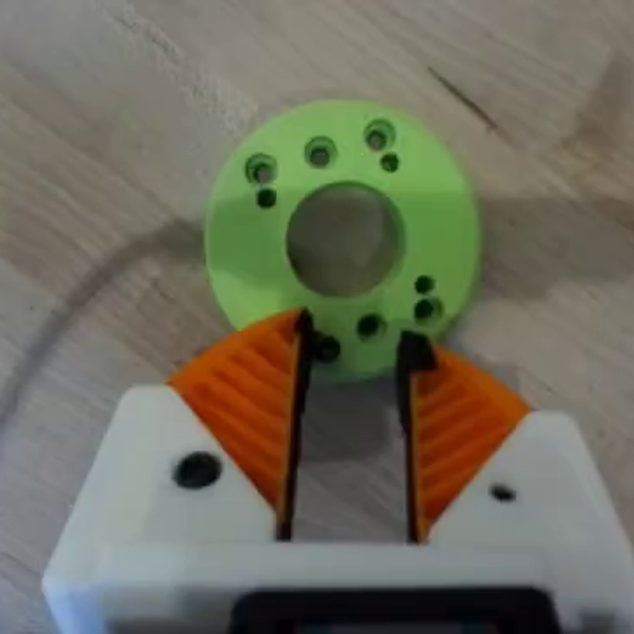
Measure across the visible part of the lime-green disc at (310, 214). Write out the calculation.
Physical span ≈ 8.8 cm
Endpoints: (225, 167), (466, 302)
Apparent span = √((466 - 225)² + (302 - 167)²) = 276 px
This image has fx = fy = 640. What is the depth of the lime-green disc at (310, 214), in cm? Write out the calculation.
Depth = focal length × physical span / apparent span = 640 × 8.8 / 276 = 20.4 cm
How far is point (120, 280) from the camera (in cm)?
21.5
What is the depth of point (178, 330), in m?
0.218
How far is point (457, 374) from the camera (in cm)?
18.2
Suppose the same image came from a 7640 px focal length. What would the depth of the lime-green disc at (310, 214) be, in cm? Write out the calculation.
Depth = focal length × physical span / apparent span = 7640 × 8.8 / 276 = 243.6 cm
